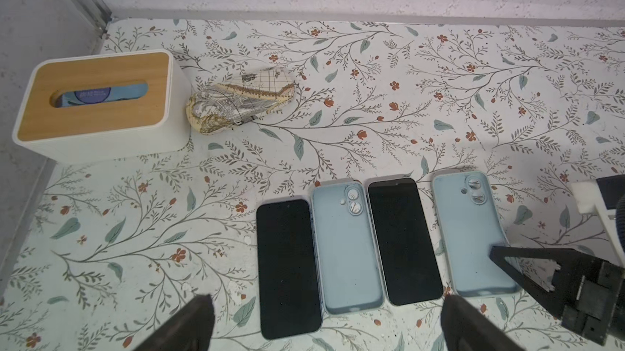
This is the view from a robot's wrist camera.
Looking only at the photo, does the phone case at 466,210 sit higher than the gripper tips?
Yes.
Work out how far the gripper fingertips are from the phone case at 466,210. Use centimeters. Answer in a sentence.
The separation between the fingertips and the phone case at 466,210 measures 31.3 cm.
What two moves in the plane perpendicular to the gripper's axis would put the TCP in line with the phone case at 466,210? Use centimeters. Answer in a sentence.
To line the gripper up with the phone case at 466,210 in its own frame, it should move 19.6 cm to the right and 11.4 cm down.
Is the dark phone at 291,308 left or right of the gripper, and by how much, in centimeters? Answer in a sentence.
To line the gripper up with the dark phone at 291,308, it needs to move 4.0 cm to the left.
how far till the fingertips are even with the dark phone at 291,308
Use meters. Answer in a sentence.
Along the tool axis, the dark phone at 291,308 sits beyond the tool tip by 0.126 m.
